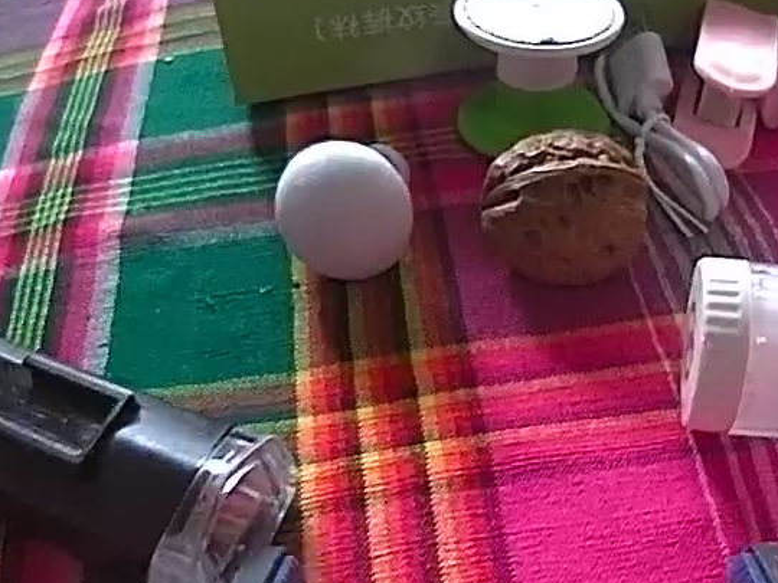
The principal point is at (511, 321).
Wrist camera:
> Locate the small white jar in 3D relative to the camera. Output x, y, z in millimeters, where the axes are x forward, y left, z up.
[123, -33, -1]
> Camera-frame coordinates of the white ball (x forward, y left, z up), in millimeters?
[151, 29, 22]
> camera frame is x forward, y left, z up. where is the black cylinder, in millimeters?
[115, 60, -18]
